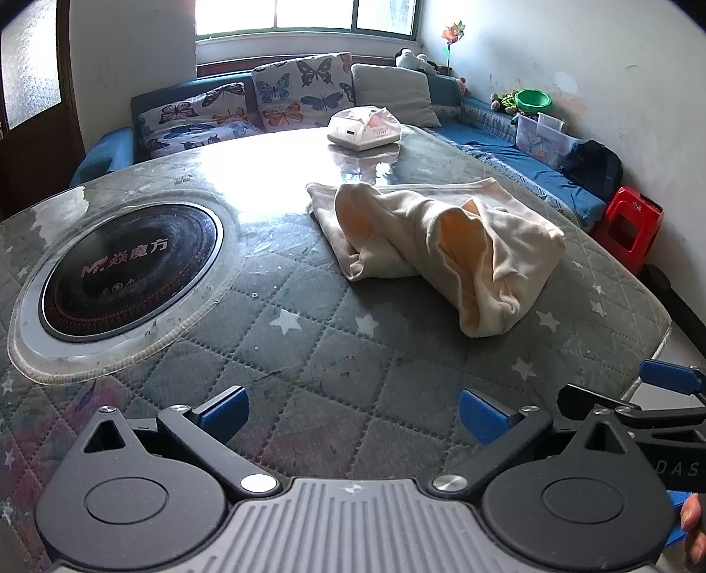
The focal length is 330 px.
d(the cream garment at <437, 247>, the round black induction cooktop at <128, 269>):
29.6 cm
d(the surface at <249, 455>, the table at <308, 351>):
8.3 cm
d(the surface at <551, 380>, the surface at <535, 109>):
209.9 cm
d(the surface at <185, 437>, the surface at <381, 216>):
23.1 cm
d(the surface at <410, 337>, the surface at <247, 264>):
15.6 cm
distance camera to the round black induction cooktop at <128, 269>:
27.7 cm
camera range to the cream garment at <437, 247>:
23.2 cm
